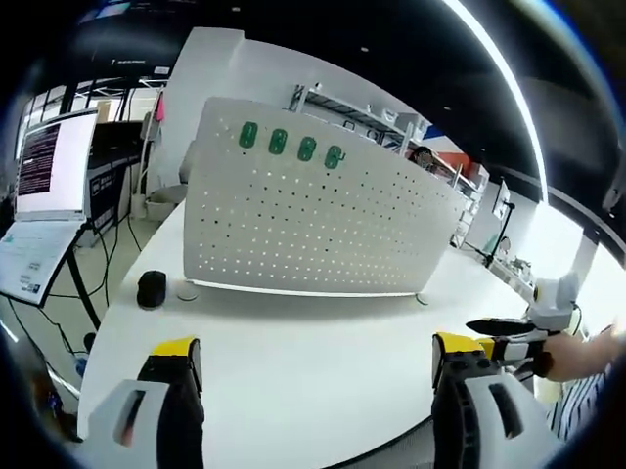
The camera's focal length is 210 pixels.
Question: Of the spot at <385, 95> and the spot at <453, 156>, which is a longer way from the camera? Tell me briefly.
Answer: The spot at <453, 156>, it's more distant.

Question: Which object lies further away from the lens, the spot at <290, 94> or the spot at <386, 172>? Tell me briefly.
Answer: The spot at <290, 94> is the more distant one.

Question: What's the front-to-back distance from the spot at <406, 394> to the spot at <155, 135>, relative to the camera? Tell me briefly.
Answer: That's about 4.4 feet.

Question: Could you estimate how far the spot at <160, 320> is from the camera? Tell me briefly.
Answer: About 0.9 feet.

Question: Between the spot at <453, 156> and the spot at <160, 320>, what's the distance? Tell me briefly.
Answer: Around 16.7 feet.

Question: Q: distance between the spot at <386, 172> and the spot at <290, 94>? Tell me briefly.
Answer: The distance is about 8.6 feet.

